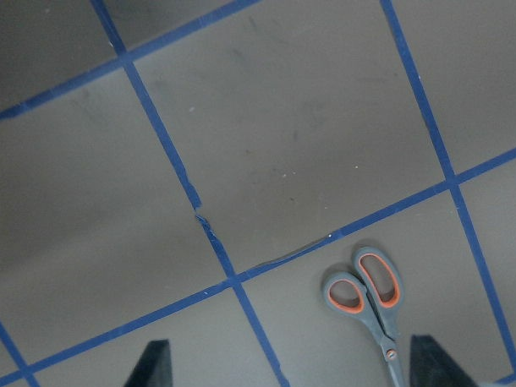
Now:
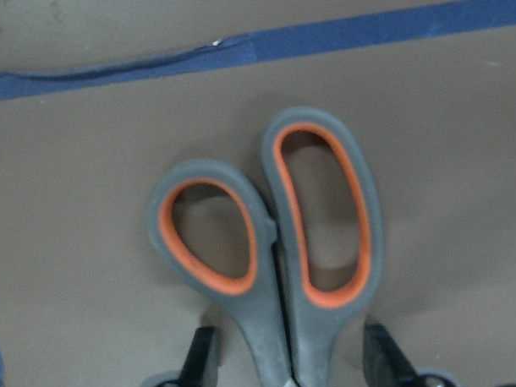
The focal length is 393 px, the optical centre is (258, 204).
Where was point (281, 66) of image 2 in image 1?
[352, 235]
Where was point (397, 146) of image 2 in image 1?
[396, 248]
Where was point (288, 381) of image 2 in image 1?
[383, 335]
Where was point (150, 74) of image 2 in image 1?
[310, 250]
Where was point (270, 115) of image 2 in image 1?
[352, 251]
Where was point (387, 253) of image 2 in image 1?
[403, 282]
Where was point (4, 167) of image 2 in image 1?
[267, 294]
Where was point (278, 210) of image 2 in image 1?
[364, 281]
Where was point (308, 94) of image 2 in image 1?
[363, 241]
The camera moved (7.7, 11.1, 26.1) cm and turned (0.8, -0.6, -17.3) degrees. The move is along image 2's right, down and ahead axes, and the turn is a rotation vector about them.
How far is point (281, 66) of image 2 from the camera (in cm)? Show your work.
In image 1: (352, 235)
Lens distortion: small
Without the rotation = (352, 235) rotated by (-0.8, 0.6, 17.3) degrees = (342, 268)
Parallax in y = 268 - 66 = 202 px
Pixels from centre = 268 - 204 = 64 px
Depth = (focal length × move down - pixels from centre × move ahead) / parallax = (393 × 11.1 - 64 × 26.1) / 202 = (4362.3 - 1670.4) / 202 = 2691.9 / 202 = 13.3 cm
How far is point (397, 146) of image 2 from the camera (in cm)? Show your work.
In image 1: (396, 248)
Lens distortion: small
Without the rotation = (396, 248) rotated by (-0.8, 0.6, 17.3) degrees = (381, 294)
Parallax in y = 294 - 146 = 148 px
Pixels from centre = 294 - 204 = 90 px
Depth = (focal length × move down - pixels from centre × move ahead) / parallax = (393 × 11.1 - 90 × 26.1) / 148 = (4362.3 - 2349) / 148 = 2013.3 / 148 = 13.6 cm
